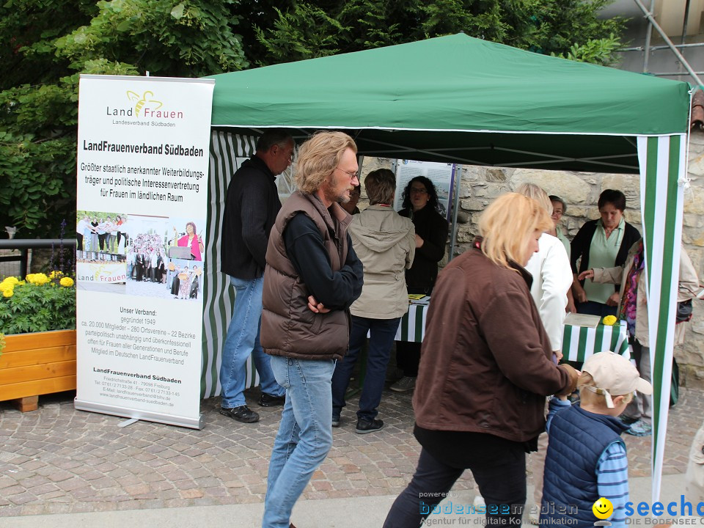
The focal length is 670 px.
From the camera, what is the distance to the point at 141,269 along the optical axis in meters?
4.39

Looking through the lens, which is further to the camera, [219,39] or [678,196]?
[219,39]

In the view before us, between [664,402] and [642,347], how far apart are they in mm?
1916

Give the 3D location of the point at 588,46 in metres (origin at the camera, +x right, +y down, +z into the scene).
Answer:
(2.61, -2.40, 7.34)

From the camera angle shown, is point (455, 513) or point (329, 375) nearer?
point (329, 375)

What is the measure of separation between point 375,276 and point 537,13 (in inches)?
197

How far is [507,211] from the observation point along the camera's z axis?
7.91 ft

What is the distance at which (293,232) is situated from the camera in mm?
2725

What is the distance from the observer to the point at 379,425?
464 cm

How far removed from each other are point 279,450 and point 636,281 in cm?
318

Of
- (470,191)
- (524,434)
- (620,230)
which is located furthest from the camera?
(470,191)

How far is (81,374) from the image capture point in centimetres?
460

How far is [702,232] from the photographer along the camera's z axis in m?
5.96

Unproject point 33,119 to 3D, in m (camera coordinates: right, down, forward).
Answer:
(-3.07, -1.39, 6.52)

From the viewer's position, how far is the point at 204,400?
16.5 feet

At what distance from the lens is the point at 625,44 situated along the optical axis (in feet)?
27.2

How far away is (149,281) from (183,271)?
0.26 metres

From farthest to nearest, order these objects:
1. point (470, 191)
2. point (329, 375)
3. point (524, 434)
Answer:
1. point (470, 191)
2. point (329, 375)
3. point (524, 434)

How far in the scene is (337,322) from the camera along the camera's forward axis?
2.86 meters

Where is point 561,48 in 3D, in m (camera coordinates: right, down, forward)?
(2.53, -2.61, 8.04)

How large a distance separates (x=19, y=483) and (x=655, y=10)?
27.6 ft

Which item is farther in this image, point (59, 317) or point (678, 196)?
point (59, 317)

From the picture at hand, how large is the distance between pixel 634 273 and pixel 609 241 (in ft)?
2.43
